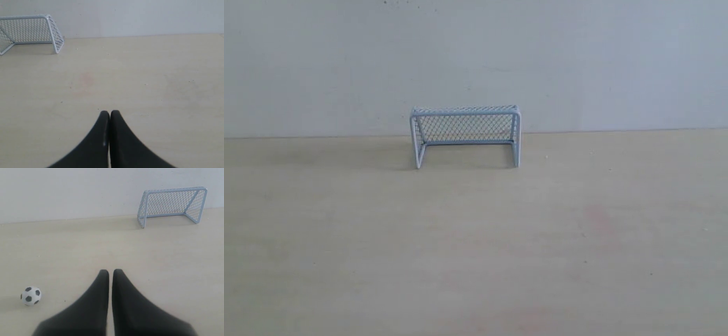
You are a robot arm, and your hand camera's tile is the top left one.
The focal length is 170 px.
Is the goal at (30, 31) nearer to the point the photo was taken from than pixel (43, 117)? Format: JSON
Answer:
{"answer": false}
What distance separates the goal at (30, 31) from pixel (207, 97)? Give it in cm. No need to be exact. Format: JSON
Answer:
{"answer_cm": 60}
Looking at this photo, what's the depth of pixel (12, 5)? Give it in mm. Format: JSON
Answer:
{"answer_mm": 613}
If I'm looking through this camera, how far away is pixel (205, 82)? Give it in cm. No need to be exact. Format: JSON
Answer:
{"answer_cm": 42}
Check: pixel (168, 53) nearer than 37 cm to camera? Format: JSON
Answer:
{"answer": false}
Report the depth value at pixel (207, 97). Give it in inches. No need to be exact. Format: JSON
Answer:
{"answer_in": 15}
